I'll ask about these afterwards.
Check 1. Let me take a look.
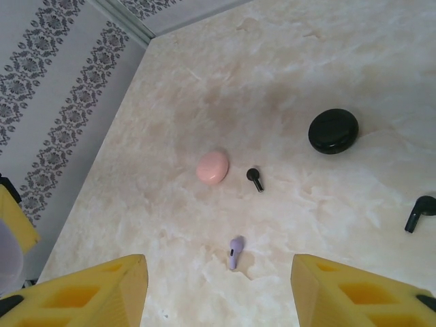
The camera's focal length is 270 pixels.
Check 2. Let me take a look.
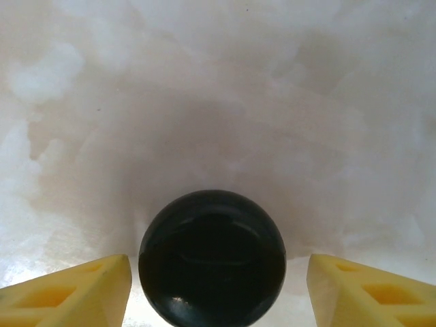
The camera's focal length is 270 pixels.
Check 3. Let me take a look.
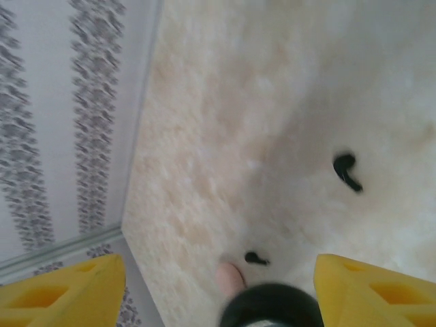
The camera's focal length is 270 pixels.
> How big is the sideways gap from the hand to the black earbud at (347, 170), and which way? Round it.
right 10 cm
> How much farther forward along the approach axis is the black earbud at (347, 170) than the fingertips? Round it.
approximately 11 cm
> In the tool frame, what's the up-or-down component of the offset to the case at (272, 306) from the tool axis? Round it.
down 2 cm
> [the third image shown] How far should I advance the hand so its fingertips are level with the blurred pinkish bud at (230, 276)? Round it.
approximately 18 cm
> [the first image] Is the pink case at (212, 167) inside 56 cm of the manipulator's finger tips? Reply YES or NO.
YES
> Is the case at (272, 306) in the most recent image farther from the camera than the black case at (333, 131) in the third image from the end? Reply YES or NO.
NO
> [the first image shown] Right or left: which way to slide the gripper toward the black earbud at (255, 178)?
right
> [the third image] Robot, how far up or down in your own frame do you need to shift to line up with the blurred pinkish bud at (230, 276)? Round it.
down 21 cm
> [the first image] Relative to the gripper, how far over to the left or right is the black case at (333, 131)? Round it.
right 12 cm
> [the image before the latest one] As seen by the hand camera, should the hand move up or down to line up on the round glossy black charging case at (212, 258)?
up
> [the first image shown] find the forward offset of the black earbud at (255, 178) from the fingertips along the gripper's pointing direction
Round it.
approximately 21 cm
